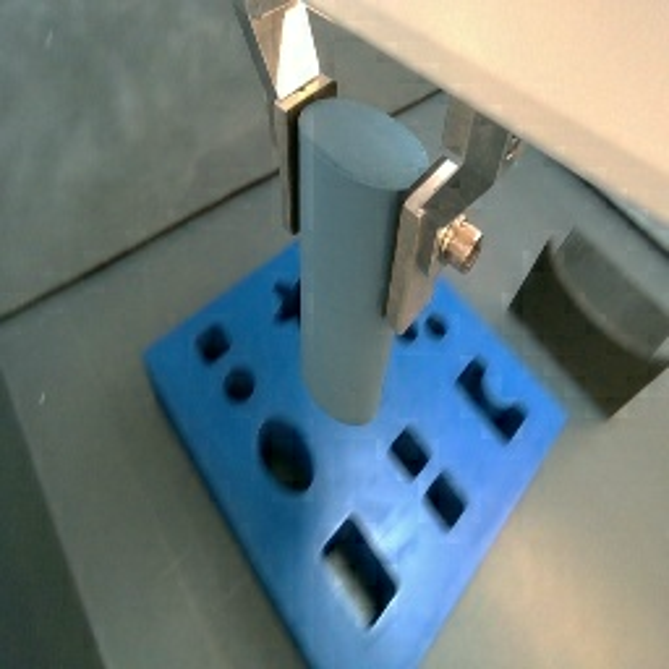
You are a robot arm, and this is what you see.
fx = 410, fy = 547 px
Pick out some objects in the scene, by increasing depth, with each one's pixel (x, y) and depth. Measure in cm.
blue shape sorting board: [361, 539], 26.0 cm
dark gray arch block: [599, 325], 35.4 cm

